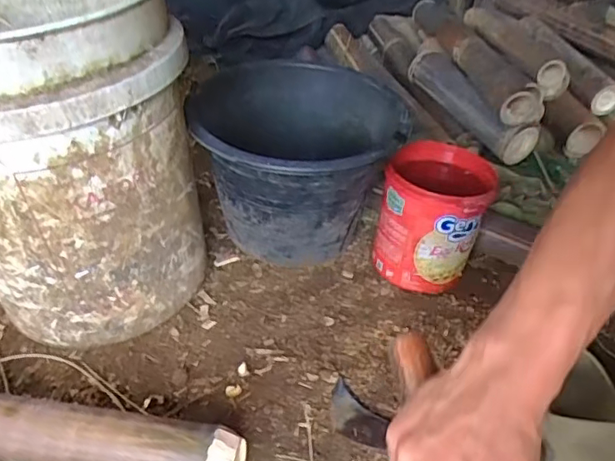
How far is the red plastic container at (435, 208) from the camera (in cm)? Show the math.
Endpoints: (459, 146), (398, 287)
Physical span ≈ 21.1 cm
Span in the image = √((459 - 398)² + (287 - 146)²) = 154 px
Focal length ≈ 560 px
Distance from the camera = focal length · physical span / span in the image = 560 · 21.1 / 154 = 76.7 cm
